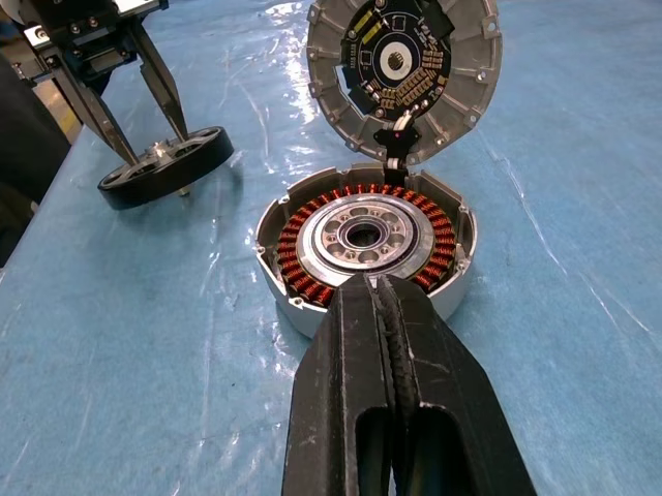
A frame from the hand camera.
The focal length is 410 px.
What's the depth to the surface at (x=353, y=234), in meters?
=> ~0.182 m
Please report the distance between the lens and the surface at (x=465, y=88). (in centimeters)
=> ~16.8 cm
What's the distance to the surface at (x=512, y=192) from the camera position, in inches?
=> ~8.8 in
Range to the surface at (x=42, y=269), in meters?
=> ~0.233 m
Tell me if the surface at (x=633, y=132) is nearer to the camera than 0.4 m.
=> Yes
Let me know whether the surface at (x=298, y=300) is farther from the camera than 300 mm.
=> No
